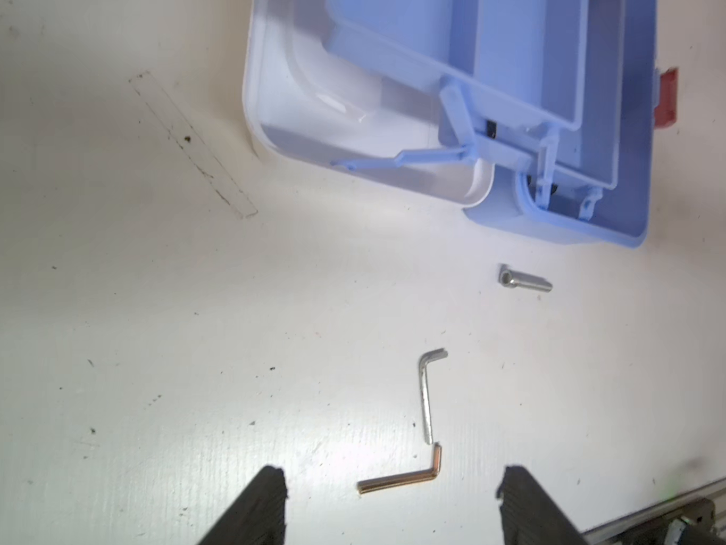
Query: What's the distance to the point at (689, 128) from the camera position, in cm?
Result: 44.6
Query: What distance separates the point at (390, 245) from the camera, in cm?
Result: 26.7
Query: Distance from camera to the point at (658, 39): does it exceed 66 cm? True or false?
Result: False.
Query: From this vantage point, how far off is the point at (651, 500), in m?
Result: 0.386
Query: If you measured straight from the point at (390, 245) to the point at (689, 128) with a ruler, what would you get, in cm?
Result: 48.4
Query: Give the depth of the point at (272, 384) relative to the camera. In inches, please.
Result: 9.1
